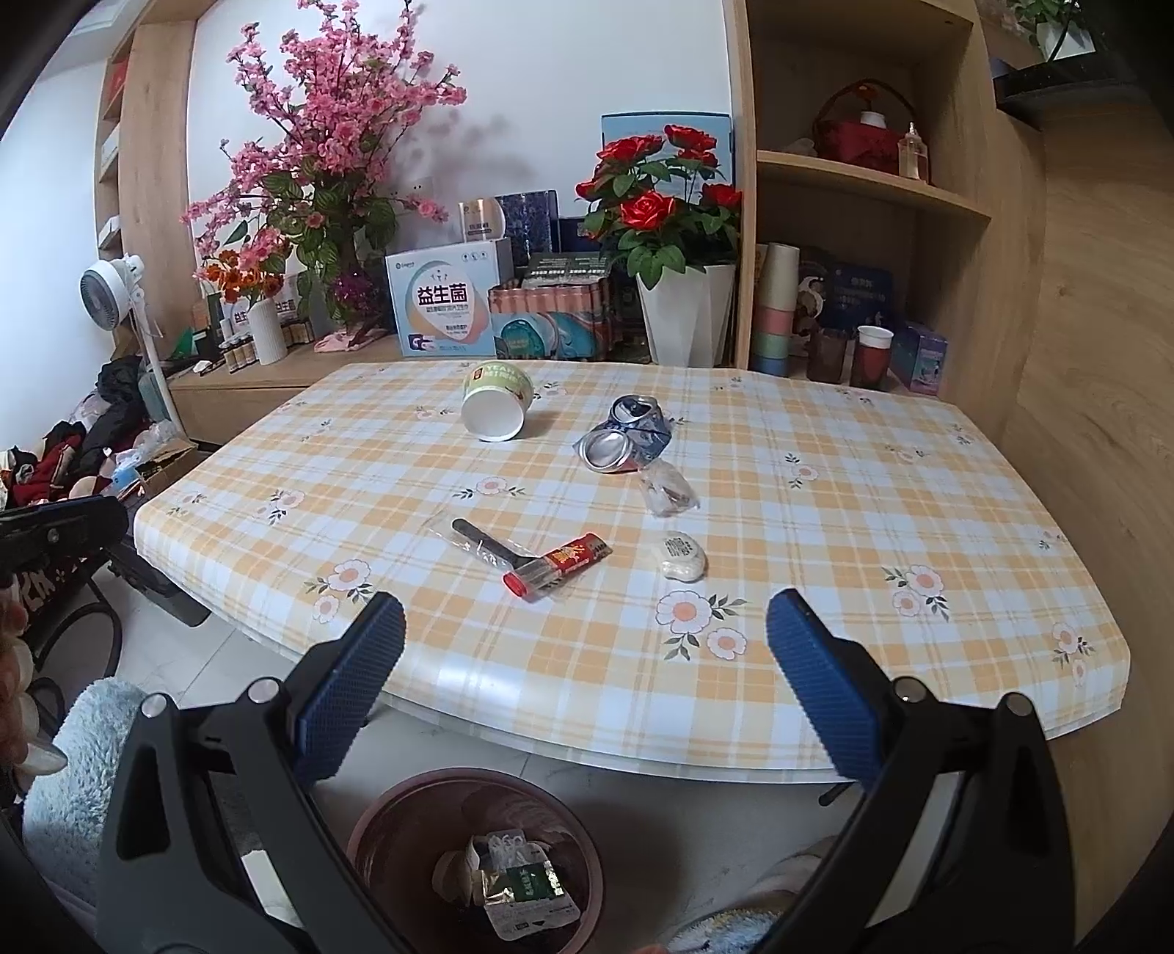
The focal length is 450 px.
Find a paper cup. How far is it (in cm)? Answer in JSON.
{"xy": [499, 392], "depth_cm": 47.3}
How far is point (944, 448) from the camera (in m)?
0.469
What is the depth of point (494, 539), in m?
0.372
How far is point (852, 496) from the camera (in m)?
0.397
